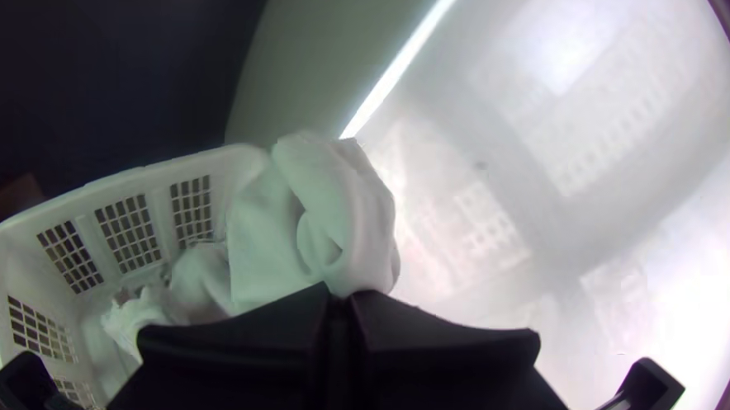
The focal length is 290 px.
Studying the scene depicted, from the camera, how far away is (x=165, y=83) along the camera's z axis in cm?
79.6

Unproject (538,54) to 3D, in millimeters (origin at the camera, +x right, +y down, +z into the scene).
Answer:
(301, -255, 367)

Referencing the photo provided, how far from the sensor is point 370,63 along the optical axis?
600 millimetres

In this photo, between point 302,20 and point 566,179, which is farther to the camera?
point 302,20

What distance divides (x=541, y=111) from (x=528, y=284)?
0.334 meters

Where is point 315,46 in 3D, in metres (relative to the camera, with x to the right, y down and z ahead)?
(-0.128, -0.440, 0.693)

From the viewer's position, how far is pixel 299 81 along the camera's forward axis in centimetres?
77.4

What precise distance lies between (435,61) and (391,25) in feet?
0.449

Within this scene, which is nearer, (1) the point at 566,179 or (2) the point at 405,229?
(1) the point at 566,179

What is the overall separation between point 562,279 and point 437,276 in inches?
11.73

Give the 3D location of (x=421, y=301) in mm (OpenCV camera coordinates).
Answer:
(150, 248, 699)

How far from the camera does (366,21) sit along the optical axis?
0.564m

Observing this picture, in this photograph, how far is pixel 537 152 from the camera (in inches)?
16.90

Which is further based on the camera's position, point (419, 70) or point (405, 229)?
point (405, 229)

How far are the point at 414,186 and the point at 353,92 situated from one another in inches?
10.58

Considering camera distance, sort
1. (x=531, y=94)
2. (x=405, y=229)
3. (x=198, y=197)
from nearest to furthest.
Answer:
(x=531, y=94) → (x=198, y=197) → (x=405, y=229)

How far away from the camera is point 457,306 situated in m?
0.629

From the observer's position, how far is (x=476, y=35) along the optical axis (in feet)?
1.403

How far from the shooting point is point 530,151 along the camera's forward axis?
1.437 feet

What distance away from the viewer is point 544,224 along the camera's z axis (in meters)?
0.453

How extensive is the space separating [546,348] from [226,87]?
1.388 m

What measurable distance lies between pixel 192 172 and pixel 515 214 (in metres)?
0.590

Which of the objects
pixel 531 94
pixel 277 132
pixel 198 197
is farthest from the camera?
pixel 277 132
